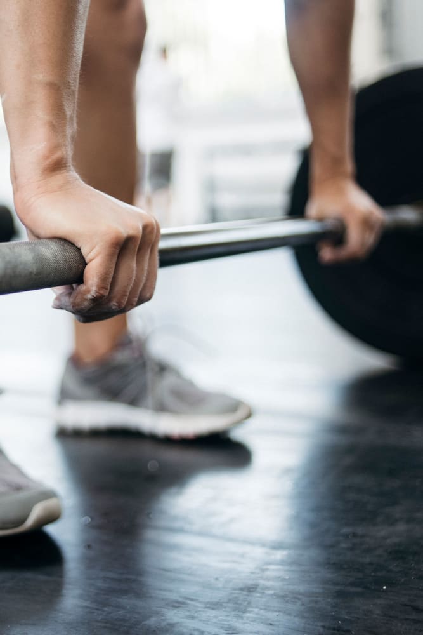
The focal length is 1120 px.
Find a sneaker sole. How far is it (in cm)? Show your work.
Location: (143, 419)
Edges: (56, 415), (248, 417)
Apparent span = √((248 - 56)² + (417 - 415)²) = 192 px
Physical span ≈ 25.3 cm
Depth = focal length · physical span / apparent span = 1120 · 25.3 / 192 = 147.6 cm
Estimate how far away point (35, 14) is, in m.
0.942
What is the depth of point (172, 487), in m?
1.263
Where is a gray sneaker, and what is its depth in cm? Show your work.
Location: (141, 397)
Edges: (61, 387), (250, 414)
Apparent span = √((250 - 61)² + (414 - 387)²) = 191 px
Physical span ≈ 25.2 cm
Depth = focal length · physical span / apparent span = 1120 · 25.2 / 191 = 147.8 cm
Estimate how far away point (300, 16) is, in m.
1.552
